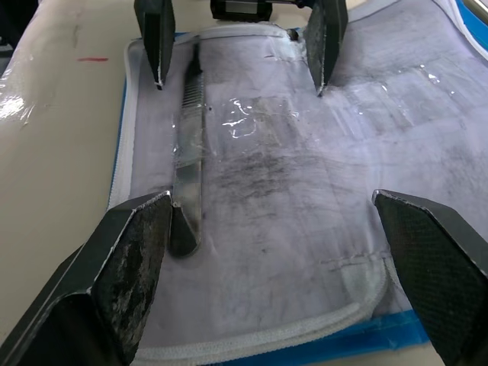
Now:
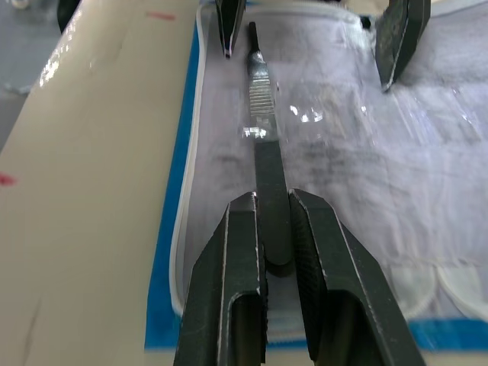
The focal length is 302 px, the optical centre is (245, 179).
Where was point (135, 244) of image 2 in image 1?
hidden
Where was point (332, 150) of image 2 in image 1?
[270, 159]
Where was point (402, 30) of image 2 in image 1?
[323, 36]
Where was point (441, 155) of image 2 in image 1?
[378, 147]
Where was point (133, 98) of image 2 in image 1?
[70, 142]
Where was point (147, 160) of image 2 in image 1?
[87, 202]
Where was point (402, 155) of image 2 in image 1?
[340, 153]
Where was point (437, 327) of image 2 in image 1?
[393, 322]
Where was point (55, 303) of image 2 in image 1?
out of view
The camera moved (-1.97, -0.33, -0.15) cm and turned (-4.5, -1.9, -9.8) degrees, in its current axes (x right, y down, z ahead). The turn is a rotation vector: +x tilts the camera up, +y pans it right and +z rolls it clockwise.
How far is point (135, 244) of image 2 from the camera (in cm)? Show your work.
Match in image 1: hidden, so can't triangulate
Depth ≈ 10.9 cm
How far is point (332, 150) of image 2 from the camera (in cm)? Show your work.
Match in image 1: (270, 159)
Lens distortion: small
Without the rotation = (270, 159) rotated by (4.5, 1.9, 9.8) degrees = (285, 140)
Parallax in x = 285 - 332 = -47 px
Pixels from centre = 285 - 245 = 40 px
Depth = (focal length · move right - pixels from centre · move ahead) / parallax = (302 · (-1.97) - 40 · (-0.15)) / (-47) = (-594.94 - (-6)) / (-47) = -588.94 / (-47) = 12.5 cm
